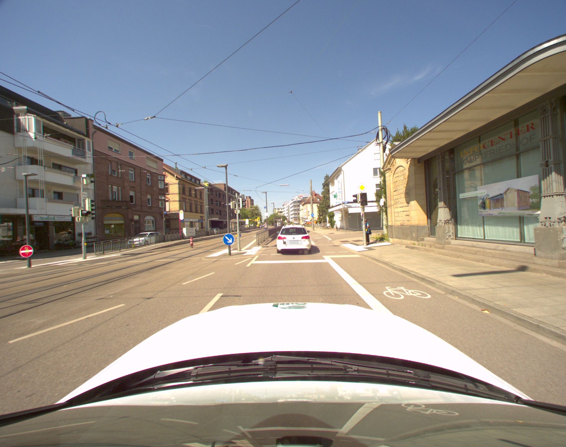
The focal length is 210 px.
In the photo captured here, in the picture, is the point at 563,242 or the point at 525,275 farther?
the point at 563,242

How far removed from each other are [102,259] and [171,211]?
3496 centimetres

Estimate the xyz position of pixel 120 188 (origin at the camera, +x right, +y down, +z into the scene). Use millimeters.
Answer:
(-23106, -4575, 29439)

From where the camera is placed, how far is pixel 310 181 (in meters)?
38.9

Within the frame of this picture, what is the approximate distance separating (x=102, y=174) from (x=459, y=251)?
116 feet

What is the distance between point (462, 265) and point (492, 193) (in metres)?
2.72

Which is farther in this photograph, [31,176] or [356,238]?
[31,176]

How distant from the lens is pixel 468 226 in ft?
26.1

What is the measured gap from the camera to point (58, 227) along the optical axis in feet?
69.9

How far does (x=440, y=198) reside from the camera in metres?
8.93

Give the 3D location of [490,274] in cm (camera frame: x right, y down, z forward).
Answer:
(477, 121, 496)

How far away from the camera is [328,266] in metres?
7.30

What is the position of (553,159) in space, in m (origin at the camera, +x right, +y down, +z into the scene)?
(7.33, -1.71, 5.82)

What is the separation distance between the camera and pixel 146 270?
858cm

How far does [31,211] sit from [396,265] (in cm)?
2697

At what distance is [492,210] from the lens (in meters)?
6.75

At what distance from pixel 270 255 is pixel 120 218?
2738 centimetres

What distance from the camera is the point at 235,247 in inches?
594

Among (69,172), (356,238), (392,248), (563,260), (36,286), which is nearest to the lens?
(563,260)

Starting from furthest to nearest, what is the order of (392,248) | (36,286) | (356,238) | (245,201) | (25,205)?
(25,205) → (356,238) → (245,201) → (392,248) → (36,286)

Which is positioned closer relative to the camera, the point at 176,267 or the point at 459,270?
the point at 459,270

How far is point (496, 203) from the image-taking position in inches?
261

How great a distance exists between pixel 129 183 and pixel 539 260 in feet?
130
